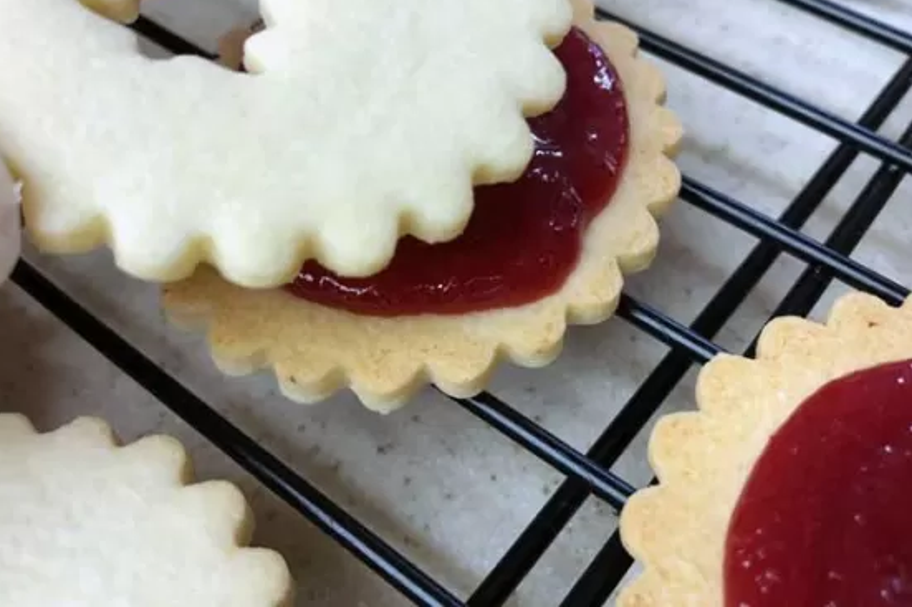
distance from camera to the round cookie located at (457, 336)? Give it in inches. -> 8.9
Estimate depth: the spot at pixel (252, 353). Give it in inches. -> 8.8
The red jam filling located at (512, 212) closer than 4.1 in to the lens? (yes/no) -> no
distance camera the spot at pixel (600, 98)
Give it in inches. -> 9.7
